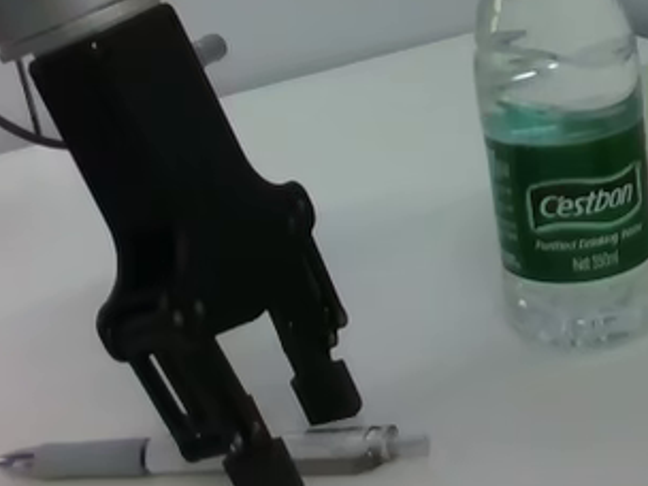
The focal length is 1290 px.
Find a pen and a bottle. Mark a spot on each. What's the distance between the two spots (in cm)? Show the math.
Pen: pixel (348, 448), depth ≈ 42.3 cm
Bottle: pixel (557, 62), depth ≈ 44.2 cm
Difference across the image ≈ 14.5 cm
Depth difference = 44.2 − 42.3 = 1.9 cm
Total distance = √(difference across the image² + depth difference²) = √(14.5² + 1.9²) = 14.6 cm
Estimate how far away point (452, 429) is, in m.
0.437
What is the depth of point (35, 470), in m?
0.443
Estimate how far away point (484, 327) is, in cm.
50.5
